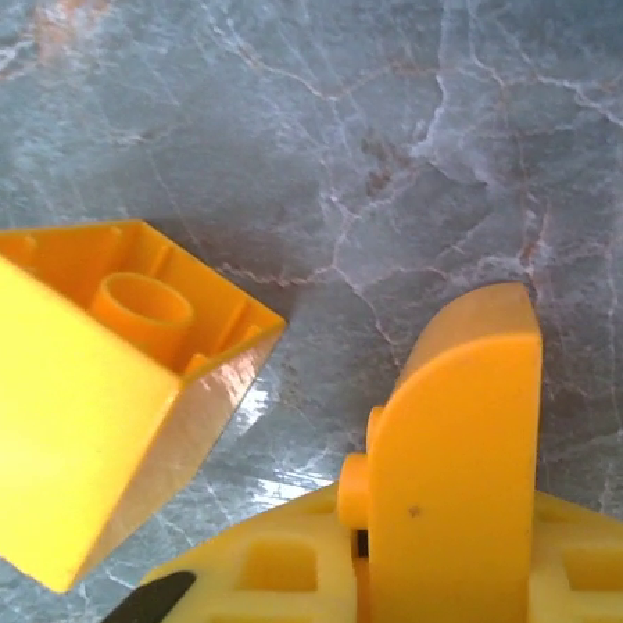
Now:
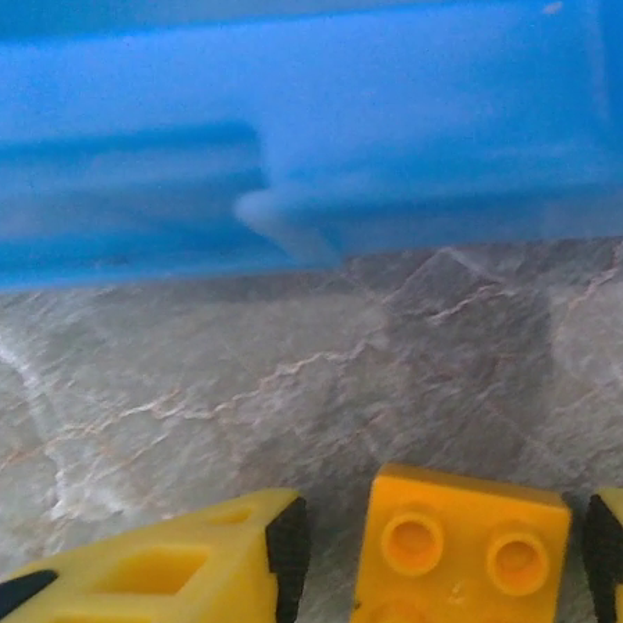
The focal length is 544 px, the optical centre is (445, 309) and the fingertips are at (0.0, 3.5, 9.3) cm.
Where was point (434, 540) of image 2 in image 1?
out of view
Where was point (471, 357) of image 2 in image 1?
out of view
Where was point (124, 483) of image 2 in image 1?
[502, 156]
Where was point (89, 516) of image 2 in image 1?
[451, 172]
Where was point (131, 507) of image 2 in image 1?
[498, 183]
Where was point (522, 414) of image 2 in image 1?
out of view
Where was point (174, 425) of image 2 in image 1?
[589, 120]
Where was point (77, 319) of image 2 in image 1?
out of view
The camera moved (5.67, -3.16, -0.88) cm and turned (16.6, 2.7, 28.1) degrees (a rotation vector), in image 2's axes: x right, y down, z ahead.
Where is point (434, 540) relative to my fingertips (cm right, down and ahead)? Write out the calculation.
Match in image 1: out of view, so can't triangulate
Estimated depth ≈ 8.1 cm
Right of the camera = (x - centre x) * depth / focal length = (434 - 445) * 8.1 / 544 = -0.2 cm
Down from the camera = (y - centre y) * depth / focal length = (540 - 309) * 8.1 / 544 = 3.4 cm
Offset = (right, down, depth) - fingertips = (-0.2, 3.4, 8.1) - (0.0, 3.5, 9.3) = (-0.2, -0.1, -1.2) cm
Between the fingers? yes
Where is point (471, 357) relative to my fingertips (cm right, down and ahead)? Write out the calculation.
Match in image 1: out of view, so can't triangulate
Estimated depth ≈ 9.5 cm
Right of the camera = (x - centre x) * depth / focal length = (471 - 445) * 9.5 / 544 = 0.5 cm
Down from the camera = (y - centre y) * depth / focal length = (357 - 309) * 9.5 / 544 = 0.8 cm
Offset = (right, down, depth) - fingertips = (0.5, 0.8, 9.5) - (0.0, 3.5, 9.3) = (0.5, -2.7, 0.2) cm
Between the fingers? no
